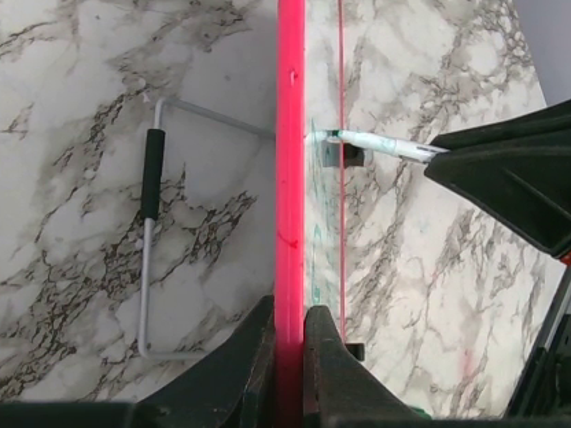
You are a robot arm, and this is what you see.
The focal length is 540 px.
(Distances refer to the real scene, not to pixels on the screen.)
How far does point [457, 102] sit from point [276, 388]? Reply in plain English. Answer: It's about 537mm.
Give me the range from the camera to point [107, 26]. Reply in plain English. Answer: Close to 313mm.
Need to know if point [457, 102] is further from the camera than point [0, 393]. Answer: Yep
depth from camera for point [85, 104]
Reply in plain English. Answer: 298mm.
From where the camera sits, does point [452, 144] lie nearer than point [276, 388]? Answer: Nope
How much distance separates the camera from point [214, 65]? Reply in plain English. Answer: I'd estimate 360mm.
I want to know how far point [85, 104] is from point [214, 65]. Reply in plain English. Answer: My estimate is 96mm.
